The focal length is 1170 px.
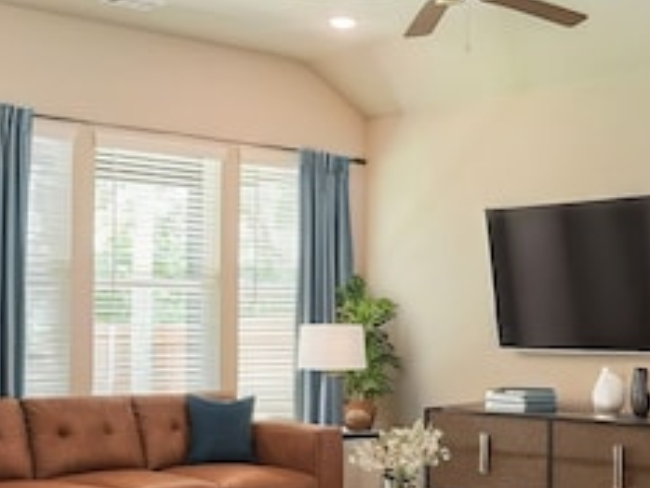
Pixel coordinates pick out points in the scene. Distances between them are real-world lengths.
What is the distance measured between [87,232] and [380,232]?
2.16 meters

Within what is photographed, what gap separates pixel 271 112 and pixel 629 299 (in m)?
2.87

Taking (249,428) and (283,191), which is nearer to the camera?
(249,428)

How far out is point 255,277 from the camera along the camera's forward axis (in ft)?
26.3

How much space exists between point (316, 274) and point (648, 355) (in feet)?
8.43

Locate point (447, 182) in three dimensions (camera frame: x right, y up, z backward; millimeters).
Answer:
(838, 416, -7938)

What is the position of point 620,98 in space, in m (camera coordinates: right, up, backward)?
(1.75, 0.86, -6.82)

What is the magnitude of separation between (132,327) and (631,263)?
122 inches

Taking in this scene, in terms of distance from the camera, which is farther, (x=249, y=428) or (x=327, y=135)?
(x=327, y=135)

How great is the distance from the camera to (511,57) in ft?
23.5

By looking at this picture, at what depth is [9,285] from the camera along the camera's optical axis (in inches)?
266

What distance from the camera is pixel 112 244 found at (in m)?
7.39

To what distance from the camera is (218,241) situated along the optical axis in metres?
7.83

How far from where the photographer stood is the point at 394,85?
805 centimetres

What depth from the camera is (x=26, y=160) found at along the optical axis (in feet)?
22.6

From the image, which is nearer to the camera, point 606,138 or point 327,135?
point 606,138

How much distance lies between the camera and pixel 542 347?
23.3 feet

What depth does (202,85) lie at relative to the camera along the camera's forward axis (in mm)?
7792

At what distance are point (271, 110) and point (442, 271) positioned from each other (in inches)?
62.8

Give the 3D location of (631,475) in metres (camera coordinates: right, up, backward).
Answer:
(1.60, -1.21, -5.94)

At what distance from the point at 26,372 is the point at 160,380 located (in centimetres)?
91
